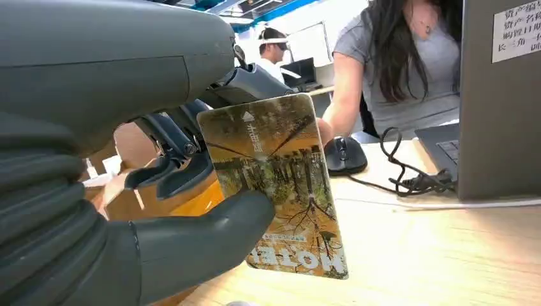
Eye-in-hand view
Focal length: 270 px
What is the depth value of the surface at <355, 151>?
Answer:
37.4 centimetres
